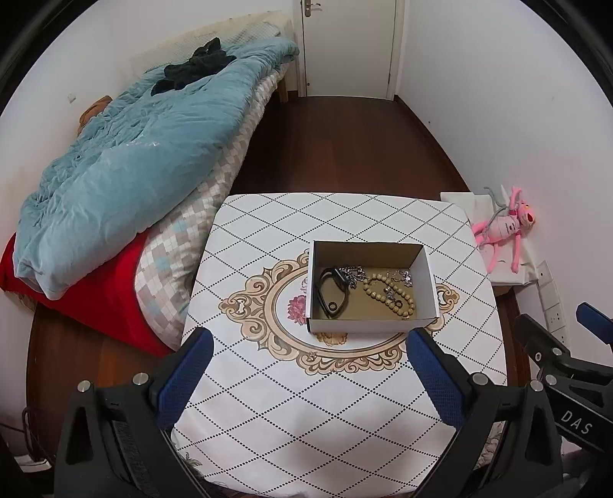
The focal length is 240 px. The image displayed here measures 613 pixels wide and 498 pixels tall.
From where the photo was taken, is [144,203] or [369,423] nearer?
[369,423]

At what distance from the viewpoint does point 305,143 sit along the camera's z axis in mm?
1358

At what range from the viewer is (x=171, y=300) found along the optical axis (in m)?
0.376

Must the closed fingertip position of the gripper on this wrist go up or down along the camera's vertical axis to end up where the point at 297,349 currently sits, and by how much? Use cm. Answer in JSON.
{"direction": "down", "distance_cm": 9.5}

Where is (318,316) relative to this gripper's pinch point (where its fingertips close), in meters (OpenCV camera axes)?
(0.017, 0.051, 0.218)

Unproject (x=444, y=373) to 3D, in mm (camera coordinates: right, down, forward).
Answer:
(52, 43, 72)

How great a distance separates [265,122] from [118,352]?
1755 mm

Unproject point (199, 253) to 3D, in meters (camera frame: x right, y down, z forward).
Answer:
(-0.230, -0.014, 0.463)

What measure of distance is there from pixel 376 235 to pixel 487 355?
1.009ft

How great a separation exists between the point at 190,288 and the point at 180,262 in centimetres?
5.5

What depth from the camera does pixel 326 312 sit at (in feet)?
1.149

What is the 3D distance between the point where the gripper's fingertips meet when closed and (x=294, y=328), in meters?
0.225

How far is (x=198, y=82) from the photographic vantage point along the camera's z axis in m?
0.864

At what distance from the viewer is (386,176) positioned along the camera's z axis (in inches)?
46.39

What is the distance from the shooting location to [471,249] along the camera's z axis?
1.324 feet

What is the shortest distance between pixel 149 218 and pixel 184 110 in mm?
327

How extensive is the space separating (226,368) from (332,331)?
16.9 centimetres

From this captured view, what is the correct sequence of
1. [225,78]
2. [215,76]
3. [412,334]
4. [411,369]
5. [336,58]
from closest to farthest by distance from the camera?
1. [412,334]
2. [411,369]
3. [225,78]
4. [215,76]
5. [336,58]

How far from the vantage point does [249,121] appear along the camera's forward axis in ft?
2.409

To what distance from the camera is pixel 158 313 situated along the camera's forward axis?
36.0 cm

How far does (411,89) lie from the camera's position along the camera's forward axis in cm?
143.1

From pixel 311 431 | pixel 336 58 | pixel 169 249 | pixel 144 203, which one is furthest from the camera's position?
pixel 336 58

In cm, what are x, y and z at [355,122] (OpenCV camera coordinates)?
(35.9, -103.1, 152.0)

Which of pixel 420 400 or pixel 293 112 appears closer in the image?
pixel 420 400

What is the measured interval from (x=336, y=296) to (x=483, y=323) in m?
0.279

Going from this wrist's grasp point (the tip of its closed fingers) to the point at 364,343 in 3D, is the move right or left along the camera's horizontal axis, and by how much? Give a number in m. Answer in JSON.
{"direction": "right", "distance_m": 0.084}
